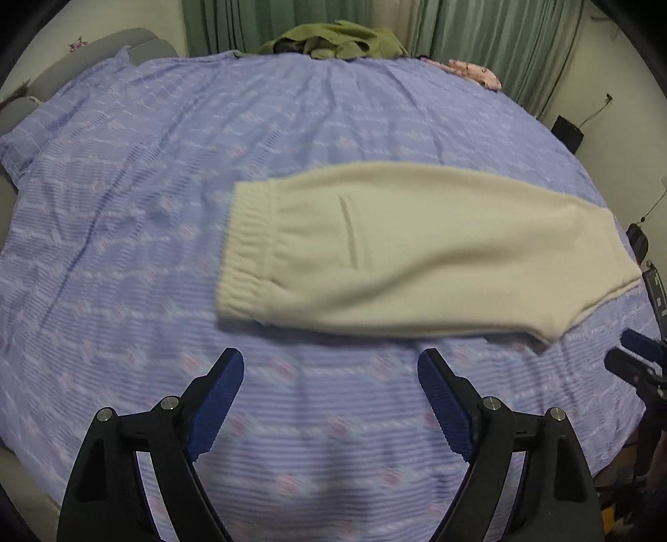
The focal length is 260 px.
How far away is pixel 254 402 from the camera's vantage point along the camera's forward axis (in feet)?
0.642

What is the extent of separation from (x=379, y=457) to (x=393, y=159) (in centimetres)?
37.4

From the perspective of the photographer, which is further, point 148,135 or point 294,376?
point 148,135

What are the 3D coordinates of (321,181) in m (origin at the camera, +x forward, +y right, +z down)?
(0.272, -0.010, -0.113)

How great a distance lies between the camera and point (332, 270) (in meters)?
0.210

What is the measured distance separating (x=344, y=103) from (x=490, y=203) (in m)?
0.340

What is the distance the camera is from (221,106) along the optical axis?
1.392ft

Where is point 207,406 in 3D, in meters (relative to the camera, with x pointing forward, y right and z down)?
(0.075, -0.043, 0.043)

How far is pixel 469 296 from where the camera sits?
228 millimetres

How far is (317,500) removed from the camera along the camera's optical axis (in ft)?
0.510

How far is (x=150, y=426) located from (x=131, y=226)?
339 millimetres

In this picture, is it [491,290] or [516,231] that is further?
[516,231]

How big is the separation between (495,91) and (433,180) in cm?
128.0

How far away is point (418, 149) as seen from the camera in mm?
359

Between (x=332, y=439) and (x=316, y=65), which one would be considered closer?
(x=332, y=439)

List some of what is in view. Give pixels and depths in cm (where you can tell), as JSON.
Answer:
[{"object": "olive green garment", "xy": [338, 42]}, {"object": "elastic waistband", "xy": [246, 254], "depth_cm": 21.4}, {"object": "pink cloth", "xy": [475, 73]}, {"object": "purple patterned bedsheet", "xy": [167, 167], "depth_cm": 31.9}]

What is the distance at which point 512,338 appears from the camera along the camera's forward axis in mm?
227

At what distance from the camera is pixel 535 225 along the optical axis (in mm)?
287
